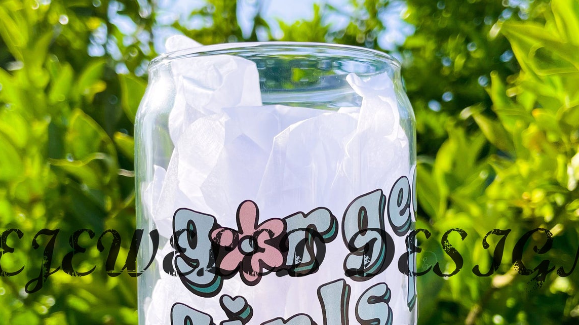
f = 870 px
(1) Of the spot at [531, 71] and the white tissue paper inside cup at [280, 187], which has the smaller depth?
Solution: The white tissue paper inside cup at [280, 187].
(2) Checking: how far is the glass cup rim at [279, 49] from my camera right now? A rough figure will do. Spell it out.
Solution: Twenty-two centimetres.
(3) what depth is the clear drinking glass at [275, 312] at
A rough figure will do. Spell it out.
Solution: Twenty centimetres.
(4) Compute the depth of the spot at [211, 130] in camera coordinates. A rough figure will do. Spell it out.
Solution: Twenty-one centimetres.
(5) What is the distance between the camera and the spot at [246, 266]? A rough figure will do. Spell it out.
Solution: Twenty centimetres.
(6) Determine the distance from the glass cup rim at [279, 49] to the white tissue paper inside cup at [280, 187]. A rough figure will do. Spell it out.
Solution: Four centimetres.
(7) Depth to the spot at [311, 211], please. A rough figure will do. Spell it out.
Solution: Twenty centimetres.
